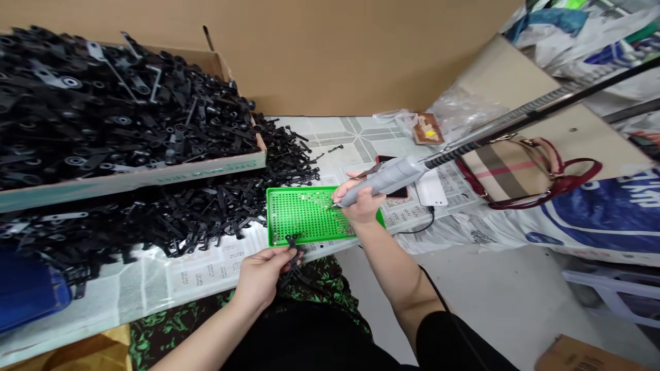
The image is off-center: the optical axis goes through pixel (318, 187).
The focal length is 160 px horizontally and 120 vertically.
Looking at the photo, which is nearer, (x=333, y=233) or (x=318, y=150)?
(x=333, y=233)

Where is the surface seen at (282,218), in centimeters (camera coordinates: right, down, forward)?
(-7.6, 8.7, 33.5)

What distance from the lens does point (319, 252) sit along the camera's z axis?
330 mm

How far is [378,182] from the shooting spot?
0.698 feet

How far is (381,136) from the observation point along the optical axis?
1.672 ft

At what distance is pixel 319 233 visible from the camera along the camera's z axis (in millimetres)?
340

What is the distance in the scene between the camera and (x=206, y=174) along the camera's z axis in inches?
8.56

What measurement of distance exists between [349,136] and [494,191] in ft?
1.563

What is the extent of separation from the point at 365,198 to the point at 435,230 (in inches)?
31.85

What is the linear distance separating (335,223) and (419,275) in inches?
7.05

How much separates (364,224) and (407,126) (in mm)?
486

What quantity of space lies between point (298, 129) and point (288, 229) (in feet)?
1.144

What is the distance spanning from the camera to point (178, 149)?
0.191m

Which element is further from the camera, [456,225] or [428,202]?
[456,225]

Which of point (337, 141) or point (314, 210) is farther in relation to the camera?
point (337, 141)

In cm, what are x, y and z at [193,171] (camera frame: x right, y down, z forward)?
(-15.5, -2.5, 19.8)

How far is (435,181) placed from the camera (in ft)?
1.439

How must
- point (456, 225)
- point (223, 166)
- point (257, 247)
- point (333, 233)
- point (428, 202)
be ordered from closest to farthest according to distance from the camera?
point (223, 166), point (257, 247), point (333, 233), point (428, 202), point (456, 225)

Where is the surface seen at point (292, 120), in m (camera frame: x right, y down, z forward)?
(-0.075, -0.245, 0.451)

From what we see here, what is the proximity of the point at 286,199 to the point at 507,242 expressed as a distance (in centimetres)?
89.8

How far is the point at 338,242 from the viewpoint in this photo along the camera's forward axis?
35.1 centimetres

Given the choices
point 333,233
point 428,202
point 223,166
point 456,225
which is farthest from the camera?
point 456,225

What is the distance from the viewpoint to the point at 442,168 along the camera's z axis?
1.688 feet
